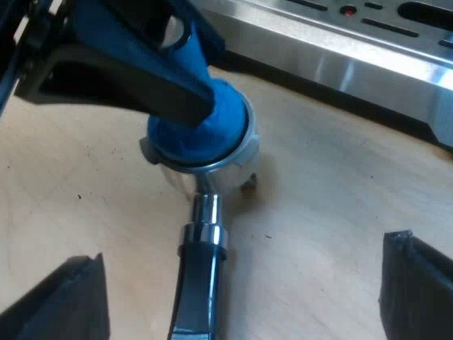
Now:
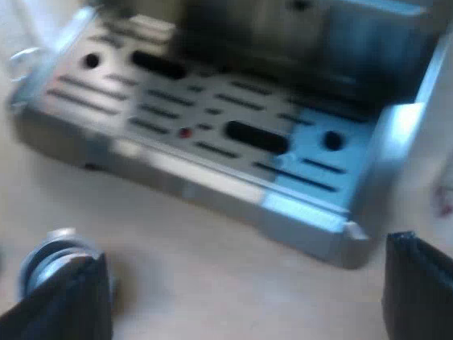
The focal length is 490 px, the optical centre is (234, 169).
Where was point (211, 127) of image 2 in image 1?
[381, 7]
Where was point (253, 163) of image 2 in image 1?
[438, 44]
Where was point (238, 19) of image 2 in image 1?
out of view
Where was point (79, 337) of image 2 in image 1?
on the gripper
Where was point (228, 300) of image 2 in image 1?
[379, 216]
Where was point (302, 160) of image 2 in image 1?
out of view
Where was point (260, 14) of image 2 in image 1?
out of view
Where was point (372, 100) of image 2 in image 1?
out of view
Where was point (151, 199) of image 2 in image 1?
[287, 102]
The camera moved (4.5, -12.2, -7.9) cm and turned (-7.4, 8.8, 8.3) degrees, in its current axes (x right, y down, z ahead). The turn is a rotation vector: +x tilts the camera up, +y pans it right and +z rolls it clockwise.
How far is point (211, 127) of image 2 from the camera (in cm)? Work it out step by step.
Same point in image 1: (381, 7)
Lens distortion: small
With the camera's turn undone = (381, 7) rotated by (7.4, -8.8, -8.3) degrees = (278, -75)
Shift in y = -75 - 127 = -202 px
Pixels from centre = -75 - 169 = -244 px
Depth = (focal length * move down - pixels from centre * move ahead) / shift = (490 * (-12.2) - (-244) * (-7.9)) / (-202) = (-5978 - 1927.6) / (-202) = -7905.6 / (-202) = 39.1 cm
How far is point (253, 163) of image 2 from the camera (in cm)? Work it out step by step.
Same point in image 1: (438, 44)
Lens distortion: small
With the camera's turn undone = (438, 44) rotated by (7.4, -8.8, -8.3) degrees = (337, -41)
Shift in y = -41 - 163 = -204 px
Pixels from centre = -41 - 169 = -210 px
Depth = (focal length * move down - pixels from centre * move ahead) / shift = (490 * (-12.2) - (-210) * (-7.9)) / (-204) = (-5978 - 1659) / (-204) = -7637 / (-204) = 37.4 cm
